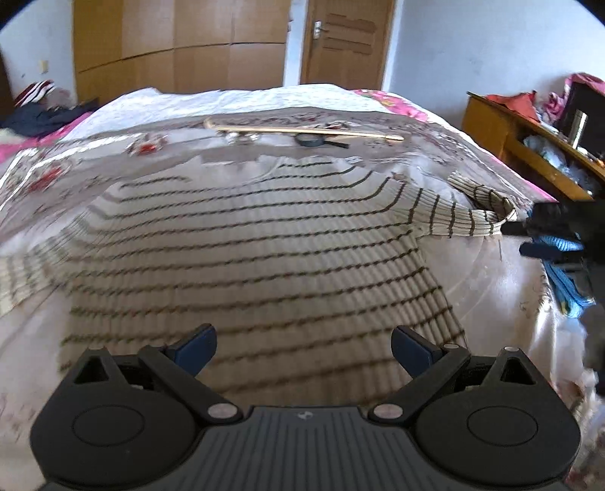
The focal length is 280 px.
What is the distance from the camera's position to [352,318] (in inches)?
9.10

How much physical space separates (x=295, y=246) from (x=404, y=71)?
9.740 ft

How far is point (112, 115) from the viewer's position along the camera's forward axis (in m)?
0.688

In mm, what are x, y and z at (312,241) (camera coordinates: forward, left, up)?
(301, -9, 22)

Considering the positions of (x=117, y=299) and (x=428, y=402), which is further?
(x=117, y=299)

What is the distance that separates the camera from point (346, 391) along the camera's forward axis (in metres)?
0.179

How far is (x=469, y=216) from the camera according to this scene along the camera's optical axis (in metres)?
0.330

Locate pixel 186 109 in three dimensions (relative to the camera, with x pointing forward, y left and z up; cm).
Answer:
(74.1, 37.4, 48.2)

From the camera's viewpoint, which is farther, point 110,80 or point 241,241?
point 110,80

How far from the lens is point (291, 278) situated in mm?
261

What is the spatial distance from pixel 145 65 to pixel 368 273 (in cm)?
223.5

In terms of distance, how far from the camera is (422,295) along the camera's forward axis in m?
0.259

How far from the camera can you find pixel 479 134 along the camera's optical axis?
120.9cm

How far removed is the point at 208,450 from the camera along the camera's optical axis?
4.5 cm

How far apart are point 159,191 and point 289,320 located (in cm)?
26.6

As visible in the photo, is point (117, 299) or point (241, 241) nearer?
point (117, 299)

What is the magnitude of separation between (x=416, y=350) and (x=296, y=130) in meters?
0.594

